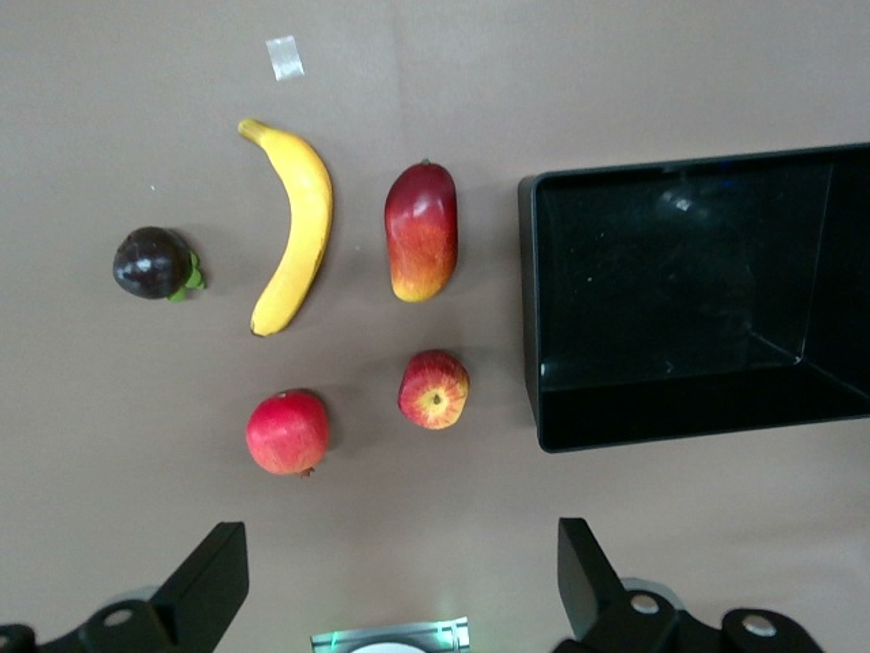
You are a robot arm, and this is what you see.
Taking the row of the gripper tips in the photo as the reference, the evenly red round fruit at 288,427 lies above it.
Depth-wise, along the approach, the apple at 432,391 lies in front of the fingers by 32.2 centimeters.
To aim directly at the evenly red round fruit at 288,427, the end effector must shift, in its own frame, down.
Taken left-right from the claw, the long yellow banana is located 10.9 centimeters to the left.
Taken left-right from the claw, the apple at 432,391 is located 0.4 centimeters to the right.
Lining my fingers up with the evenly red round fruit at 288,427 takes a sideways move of 12.9 centimeters to the left.
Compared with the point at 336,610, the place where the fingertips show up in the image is higher.
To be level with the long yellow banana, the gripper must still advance 29.2 centimeters.
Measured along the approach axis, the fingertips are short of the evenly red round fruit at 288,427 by 31.8 centimeters.
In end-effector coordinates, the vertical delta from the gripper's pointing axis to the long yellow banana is 17.8 centimeters up.
